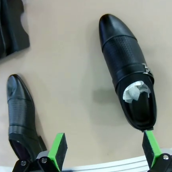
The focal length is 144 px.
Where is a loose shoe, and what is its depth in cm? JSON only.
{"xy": [128, 75], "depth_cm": 26.5}
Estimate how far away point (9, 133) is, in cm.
32.2
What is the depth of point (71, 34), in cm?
34.1
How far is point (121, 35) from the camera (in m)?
0.29
